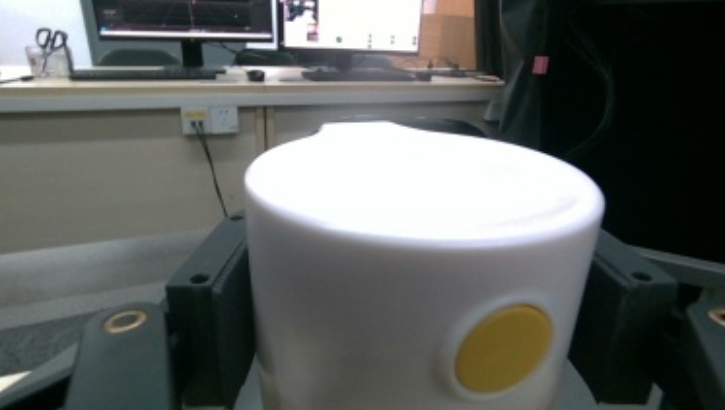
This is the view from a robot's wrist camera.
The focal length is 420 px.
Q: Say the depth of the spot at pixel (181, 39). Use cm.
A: Somewhere near 155.5 centimetres.
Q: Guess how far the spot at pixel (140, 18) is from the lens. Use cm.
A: It's 147.6 centimetres away.
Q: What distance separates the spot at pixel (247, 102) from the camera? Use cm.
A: I'd estimate 137.4 centimetres.
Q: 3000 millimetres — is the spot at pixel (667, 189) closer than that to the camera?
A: Yes
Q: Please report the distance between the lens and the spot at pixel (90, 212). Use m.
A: I'd estimate 1.321 metres.
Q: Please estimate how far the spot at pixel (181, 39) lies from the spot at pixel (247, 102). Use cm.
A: It's about 44.4 centimetres.
